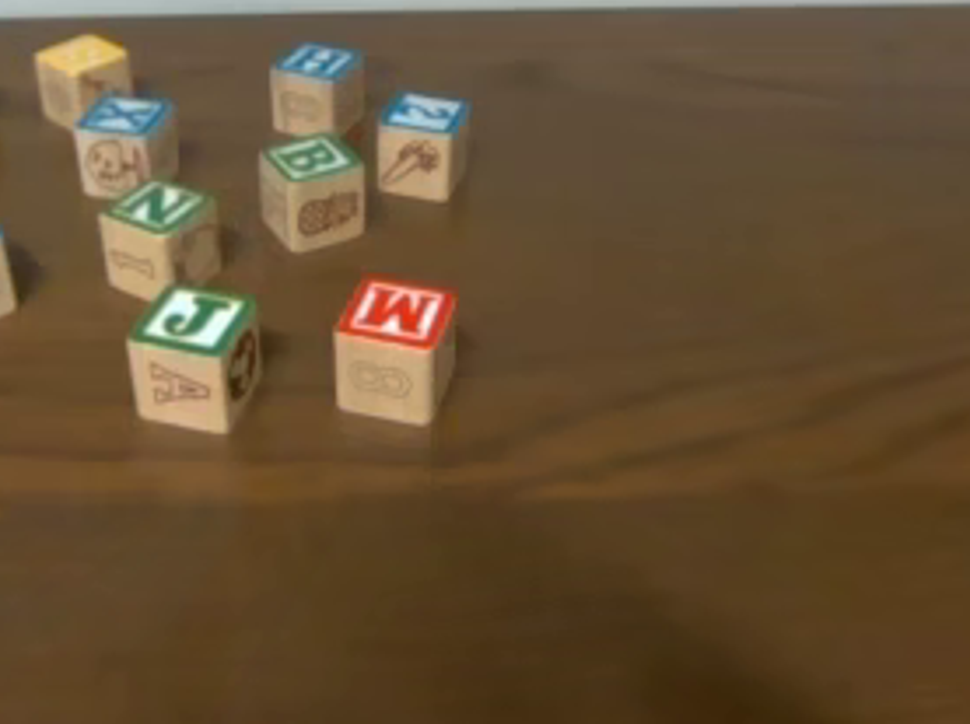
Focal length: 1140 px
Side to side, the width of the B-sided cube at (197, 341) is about 0.04 m.
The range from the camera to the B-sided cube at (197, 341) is 0.33 m.
